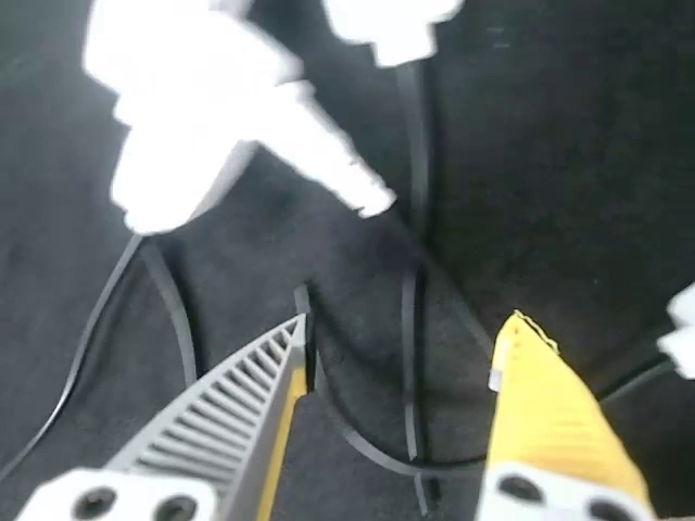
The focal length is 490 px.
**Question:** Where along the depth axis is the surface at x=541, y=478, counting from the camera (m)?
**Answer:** 0.073 meters

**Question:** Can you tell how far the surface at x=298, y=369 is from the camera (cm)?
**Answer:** 11.2 centimeters

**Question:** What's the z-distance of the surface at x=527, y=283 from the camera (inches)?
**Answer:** 5.4 inches

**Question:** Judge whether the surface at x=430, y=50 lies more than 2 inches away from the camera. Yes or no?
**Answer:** yes

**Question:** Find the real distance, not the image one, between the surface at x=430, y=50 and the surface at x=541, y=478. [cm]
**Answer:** 10.2 centimeters

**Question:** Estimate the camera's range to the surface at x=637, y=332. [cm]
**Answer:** 13.7 centimeters

